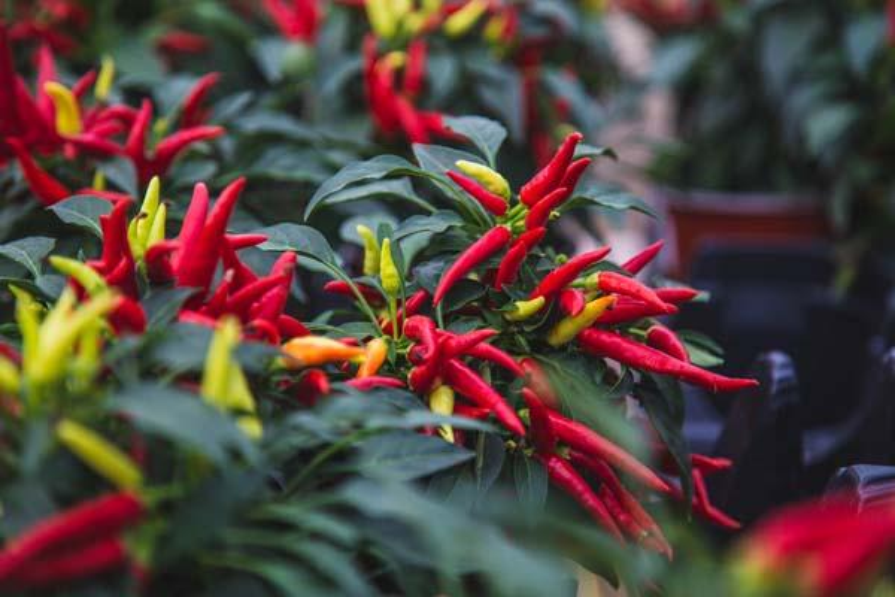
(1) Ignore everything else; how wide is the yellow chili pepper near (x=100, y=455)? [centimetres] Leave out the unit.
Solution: 0.9
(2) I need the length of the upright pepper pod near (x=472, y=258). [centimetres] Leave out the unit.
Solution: 3.7
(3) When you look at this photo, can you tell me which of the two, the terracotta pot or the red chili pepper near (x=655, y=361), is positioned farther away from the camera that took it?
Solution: terracotta pot
